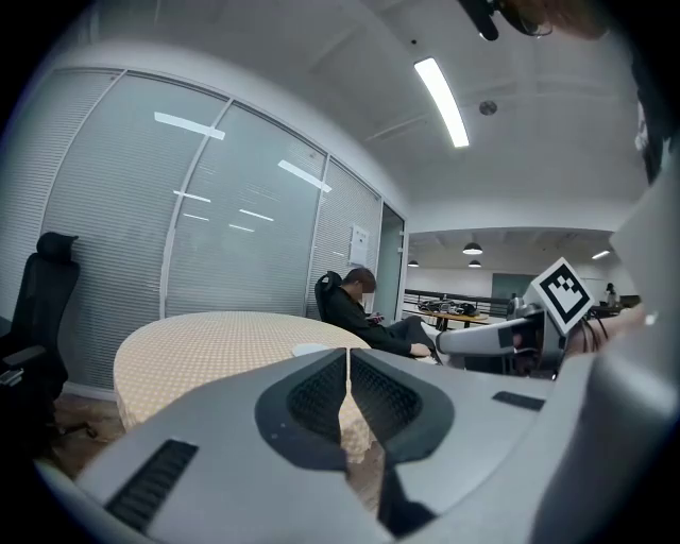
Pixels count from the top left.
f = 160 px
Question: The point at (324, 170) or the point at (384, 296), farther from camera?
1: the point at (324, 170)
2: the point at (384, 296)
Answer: 2

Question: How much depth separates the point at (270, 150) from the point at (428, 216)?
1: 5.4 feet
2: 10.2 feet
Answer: 1

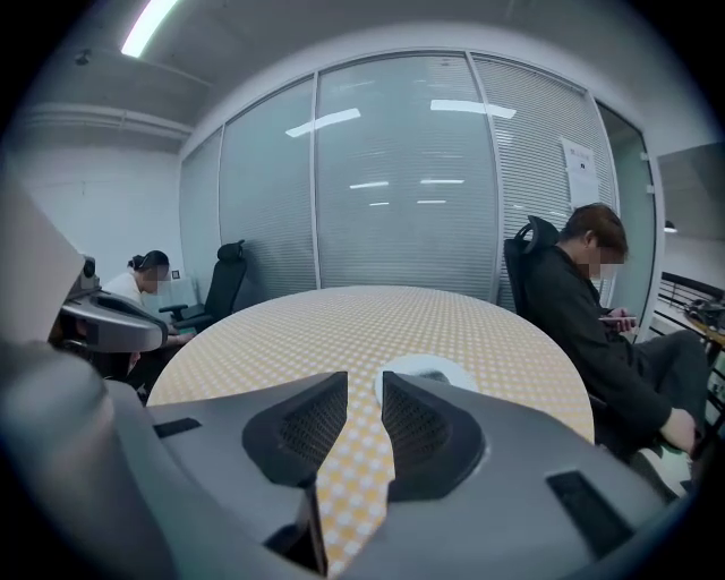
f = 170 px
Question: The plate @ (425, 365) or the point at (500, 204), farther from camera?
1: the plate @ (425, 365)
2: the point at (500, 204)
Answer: 2

